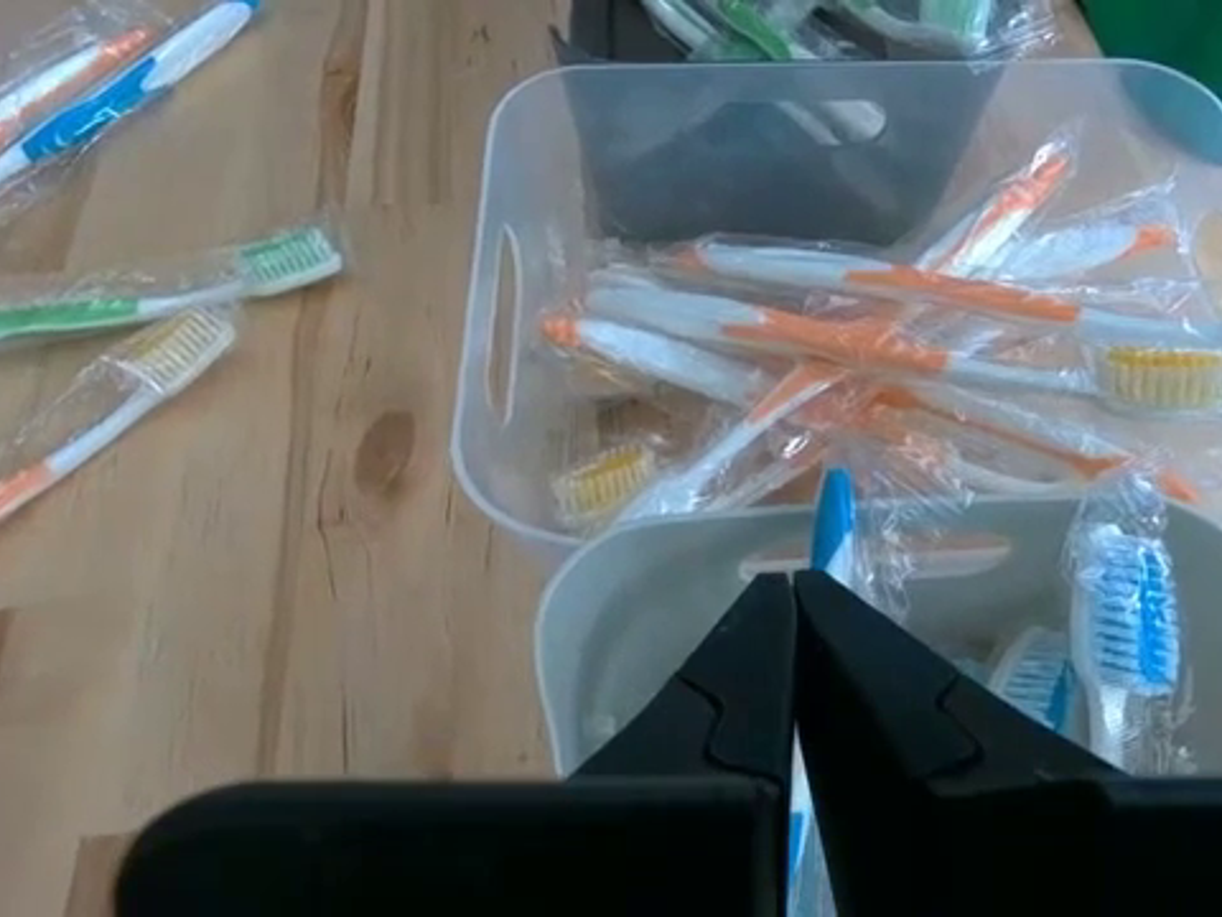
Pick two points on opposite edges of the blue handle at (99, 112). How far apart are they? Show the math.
Physical size ≈ 5.0 cm
Opposite edges: (28, 158), (144, 83)
Size in pixels = √((144 − 28)² + (158 − 83)²) = 138 px
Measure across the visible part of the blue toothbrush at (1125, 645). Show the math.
Physical size ≈ 3.6 cm
Opposite edges: (1125, 536), (1125, 742)
Size in pixels = 742 − 536 = 206 px
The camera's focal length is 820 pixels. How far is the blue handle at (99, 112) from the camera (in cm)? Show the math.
Depth = focal length × physical size ÷ size in pixels = 820 × 5.0 ÷ 138 = 29.7 cm
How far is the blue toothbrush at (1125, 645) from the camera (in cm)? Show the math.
Depth = focal length × physical size ÷ size in pixels = 820 × 3.6 ÷ 206 = 14.3 cm
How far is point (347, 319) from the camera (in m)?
0.28
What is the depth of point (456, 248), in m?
0.29
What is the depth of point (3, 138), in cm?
30.5
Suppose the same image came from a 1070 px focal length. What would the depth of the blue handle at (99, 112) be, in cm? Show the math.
Depth = focal length × physical size ÷ size in pixels = 1070 × 5.0 ÷ 138 = 38.8 cm
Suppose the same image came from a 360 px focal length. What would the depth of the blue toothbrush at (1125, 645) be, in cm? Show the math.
Depth = focal length × physical size ÷ size in pixels = 360 × 3.6 ÷ 206 = 6.3 cm
